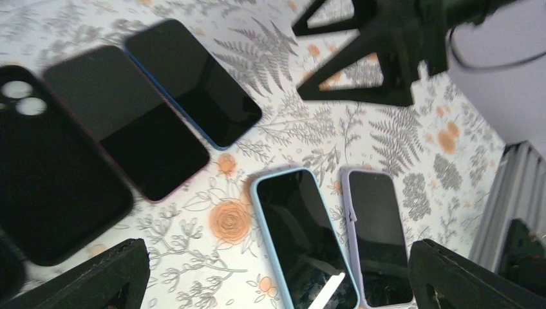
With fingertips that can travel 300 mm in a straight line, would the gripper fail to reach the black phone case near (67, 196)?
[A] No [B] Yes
[A] No
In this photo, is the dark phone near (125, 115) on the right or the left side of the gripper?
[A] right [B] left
[B] left
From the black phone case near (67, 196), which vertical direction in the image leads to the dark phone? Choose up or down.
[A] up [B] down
[A] up
